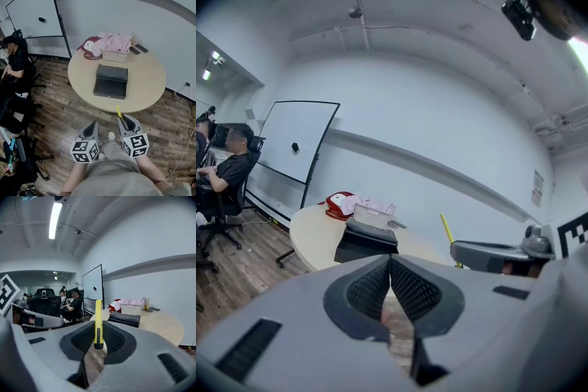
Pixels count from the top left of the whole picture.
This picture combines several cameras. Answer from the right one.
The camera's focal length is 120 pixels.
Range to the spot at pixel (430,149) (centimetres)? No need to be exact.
Roughly 108 cm.
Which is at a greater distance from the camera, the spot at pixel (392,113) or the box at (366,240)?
That would be the spot at pixel (392,113).
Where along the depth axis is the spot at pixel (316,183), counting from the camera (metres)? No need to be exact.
Roughly 1.21 m.
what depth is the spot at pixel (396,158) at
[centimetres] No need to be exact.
Around 120 cm.
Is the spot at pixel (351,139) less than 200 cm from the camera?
yes
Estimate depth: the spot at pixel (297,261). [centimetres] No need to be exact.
88 cm from the camera.
